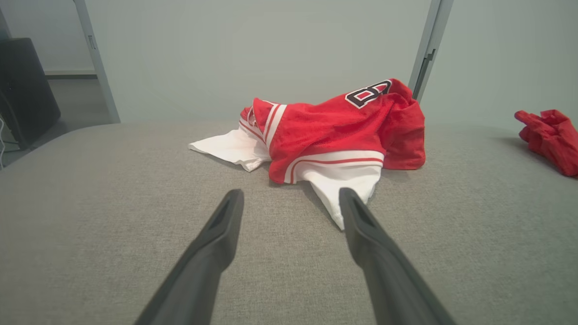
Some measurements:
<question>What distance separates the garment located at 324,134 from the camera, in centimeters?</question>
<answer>About 26.0 cm from the camera.</answer>
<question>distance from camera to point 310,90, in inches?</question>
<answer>It's 31.2 in away.</answer>
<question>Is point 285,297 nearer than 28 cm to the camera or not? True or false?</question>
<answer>True.</answer>
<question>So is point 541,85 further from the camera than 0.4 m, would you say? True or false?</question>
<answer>True.</answer>
